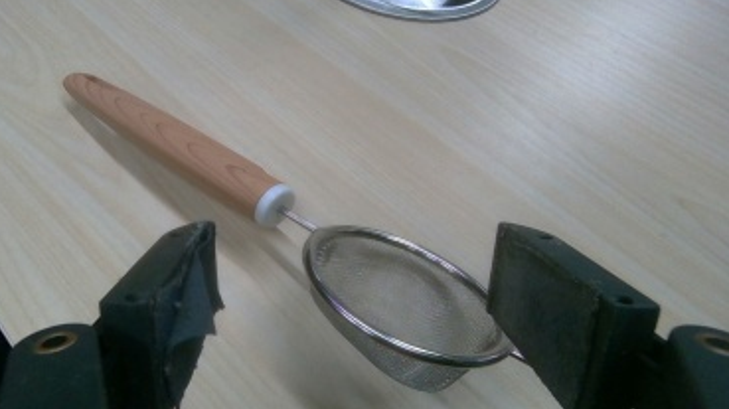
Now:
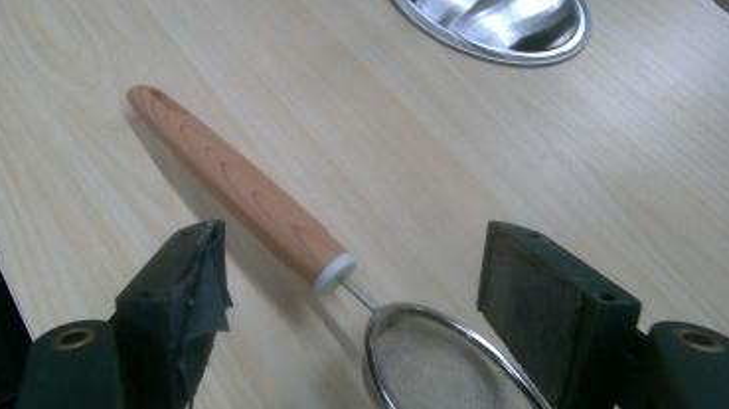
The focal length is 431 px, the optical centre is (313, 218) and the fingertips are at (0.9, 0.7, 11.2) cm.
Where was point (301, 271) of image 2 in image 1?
[239, 207]
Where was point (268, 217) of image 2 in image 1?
[202, 162]
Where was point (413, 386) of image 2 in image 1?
[365, 301]
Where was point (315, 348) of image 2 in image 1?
[269, 283]
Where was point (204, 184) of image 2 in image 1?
[143, 148]
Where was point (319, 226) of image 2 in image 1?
[253, 166]
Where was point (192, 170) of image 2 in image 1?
[130, 138]
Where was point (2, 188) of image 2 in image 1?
out of view
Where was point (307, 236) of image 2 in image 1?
[241, 173]
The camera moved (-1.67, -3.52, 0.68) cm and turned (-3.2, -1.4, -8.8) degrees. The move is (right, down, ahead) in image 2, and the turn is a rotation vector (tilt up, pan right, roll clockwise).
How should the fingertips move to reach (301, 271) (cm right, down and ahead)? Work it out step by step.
In image 1: (239, 207)
Lens distortion: small
With the camera's turn undone = (239, 207) rotated by (3.2, 1.4, 8.8) degrees = (254, 173)
Parallax in y = 173 - 271 = -98 px
Pixels from centre = 173 - 218 = -45 px
Depth = (focal length * move down - pixels from centre * move ahead) / parallax = (431 * (-3.52) - (-45) * 0.68) / (-98) = (-1517.12 - (-30.6)) / (-98) = -1486.52 / (-98) = 15.2 cm
Right of the camera = (x - centre x) * depth / focal length = (301 - 313) * 15.2 / 431 = -0.4 cm
Down from the camera = (y - centre y) * depth / focal length = (271 - 218) * 15.2 / 431 = 1.9 cm
Offset = (right, down, depth) - fingertips = (-0.4, 1.9, 15.2) - (0.9, 0.7, 11.2) = (-1.3, 1.2, 4.0) cm
Would closing now pinch that exact spot? no
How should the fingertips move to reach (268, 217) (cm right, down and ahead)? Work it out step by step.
In image 1: (202, 162)
Lens distortion: small
With the camera's turn undone = (202, 162) rotated by (3.2, 1.4, 8.8) degrees = (224, 122)
Parallax in y = 122 - 217 = -95 px
Pixels from centre = 122 - 218 = -96 px
Depth = (focal length * move down - pixels from centre * move ahead) / parallax = (431 * (-3.52) - (-96) * 0.68) / (-95) = (-1517.12 - (-65.28)) / (-95) = -1451.84 / (-95) = 15.3 cm
Right of the camera = (x - centre x) * depth / focal length = (268 - 313) * 15.3 / 431 = -1.6 cm
Down from the camera = (y - centre y) * depth / focal length = (217 - 218) * 15.3 / 431 = 0.0 cm
Offset = (right, down, depth) - fingertips = (-1.6, 0.0, 15.3) - (0.9, 0.7, 11.2) = (-2.5, -0.7, 4.1) cm
Would closing now pinch that exact spot? no
